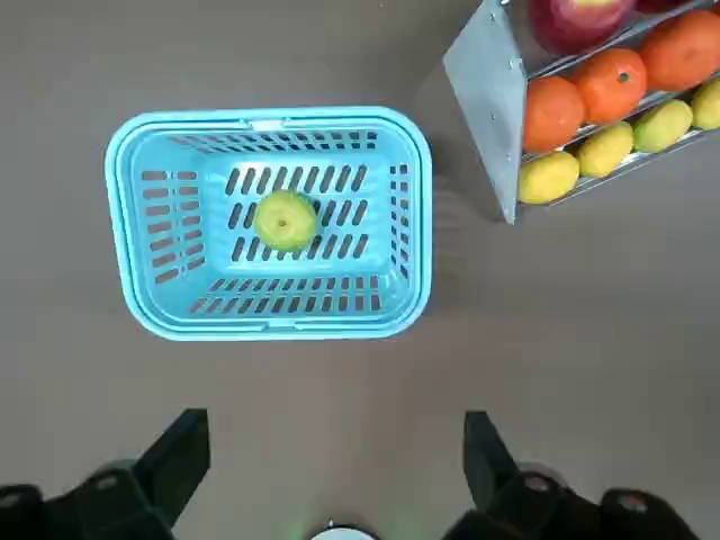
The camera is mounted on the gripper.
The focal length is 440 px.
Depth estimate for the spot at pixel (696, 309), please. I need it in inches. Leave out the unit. 25.2
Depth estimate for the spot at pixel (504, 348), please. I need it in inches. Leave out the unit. 25.7
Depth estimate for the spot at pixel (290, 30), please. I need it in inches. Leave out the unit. 22.1
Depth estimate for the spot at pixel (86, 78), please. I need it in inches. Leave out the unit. 22.6
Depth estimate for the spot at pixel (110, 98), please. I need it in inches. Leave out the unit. 22.8
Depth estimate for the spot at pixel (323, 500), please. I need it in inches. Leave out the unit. 28.0
